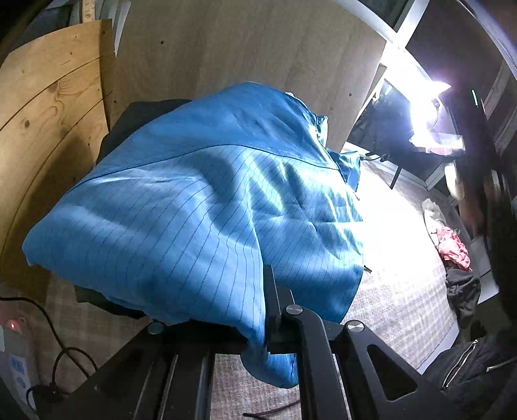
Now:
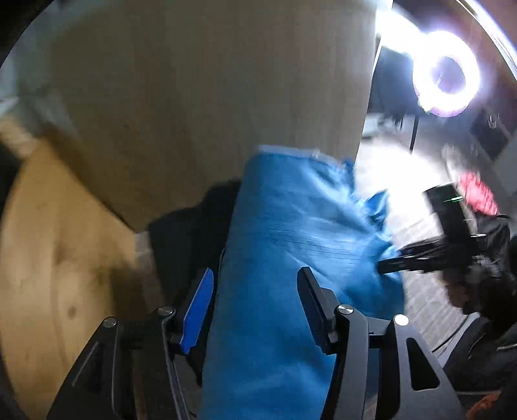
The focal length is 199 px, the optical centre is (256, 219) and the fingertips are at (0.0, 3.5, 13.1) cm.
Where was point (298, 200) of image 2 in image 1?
[261, 99]
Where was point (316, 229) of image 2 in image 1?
[270, 121]
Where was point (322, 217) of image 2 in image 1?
[279, 118]
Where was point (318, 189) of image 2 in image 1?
[284, 105]
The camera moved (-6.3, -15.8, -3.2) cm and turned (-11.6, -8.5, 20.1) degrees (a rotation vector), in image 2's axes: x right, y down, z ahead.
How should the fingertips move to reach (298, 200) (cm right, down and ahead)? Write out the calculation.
In image 1: (261, 99)
Lens distortion: too large to triangulate
Depth by eye ~ 23.1 cm
Right of the camera = (x - centre x) * depth / focal length = (298 - 256) * 23.1 / 199 = 4.9 cm
Down from the camera = (y - centre y) * depth / focal length = (200 - 219) * 23.1 / 199 = -2.2 cm
Offset = (right, down, depth) - fingertips = (4.9, -2.2, 23.1) - (0.0, 3.5, 13.1) = (4.9, -5.7, 10.0) cm
Between the fingers? no
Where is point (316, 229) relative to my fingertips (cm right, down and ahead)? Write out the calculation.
In image 1: (270, 121)
Lens distortion: small
Corrected for the turn = (270, 121) rotated by (11.6, 8.5, -20.1) degrees = (256, 60)
Disparity in y = 60 - 229 = -169 px
Pixels from centre = 60 - 219 = -159 px
Depth = (focal length * move down - pixels from centre * move ahead) / disparity = (199 * (-15.8) - (-159) * (-3.2)) / (-169) = (-3144.2 - 508.8) / (-169) = -3653 / (-169) = 21.6 cm
Right of the camera ~ 6.7 cm
Down from the camera ~ 1.1 cm
Offset = (right, down, depth) - fingertips = (6.7, 1.1, 21.6) - (0.0, 3.5, 13.1) = (6.7, -2.4, 8.5) cm
Between the fingers? no
